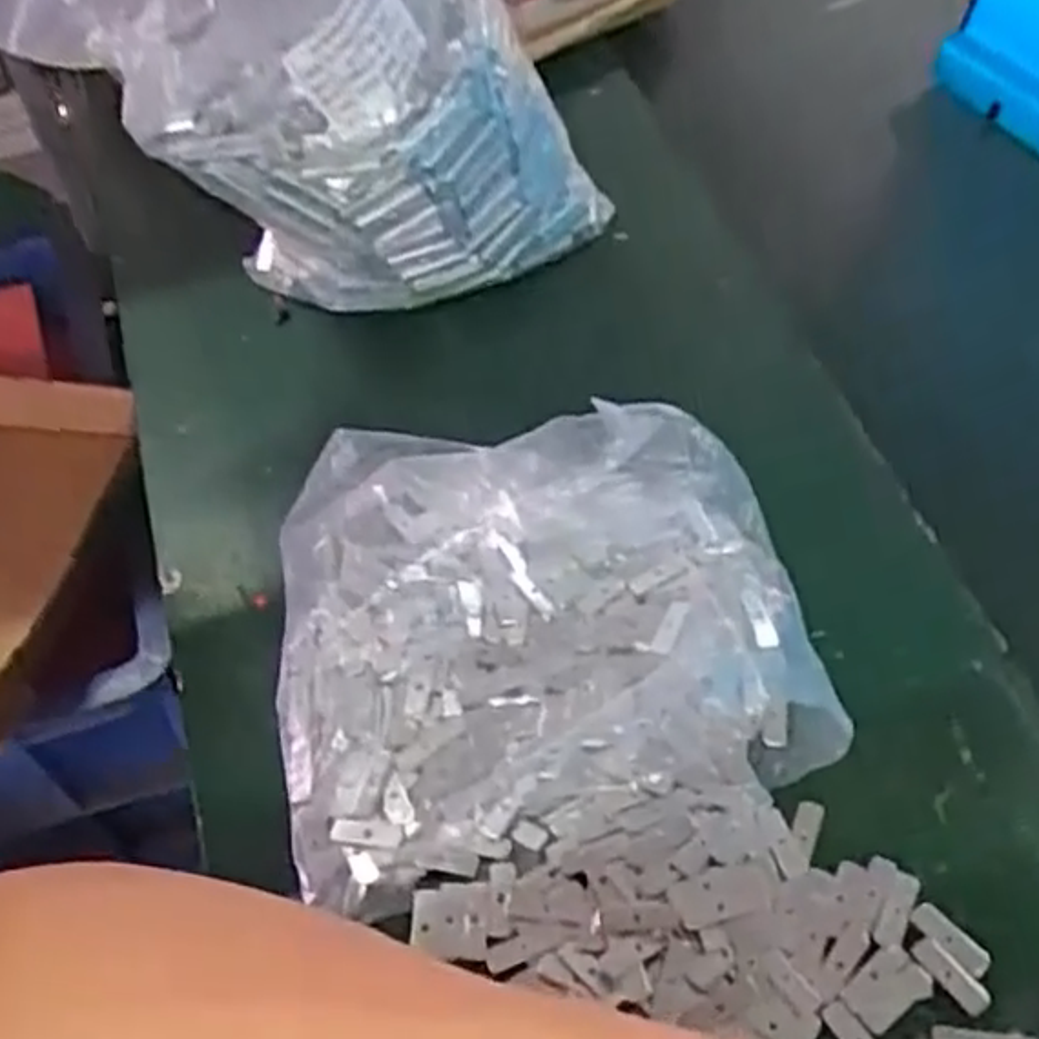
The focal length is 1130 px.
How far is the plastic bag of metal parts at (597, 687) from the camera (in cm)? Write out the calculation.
Edges: (279, 723), (851, 723)
Real size ≈ 19.4 cm
Size in the image = 851 − 279 = 572 px
Distance = focal length × real size / size in the image = 1130 × 19.4 / 572 = 38.3 cm
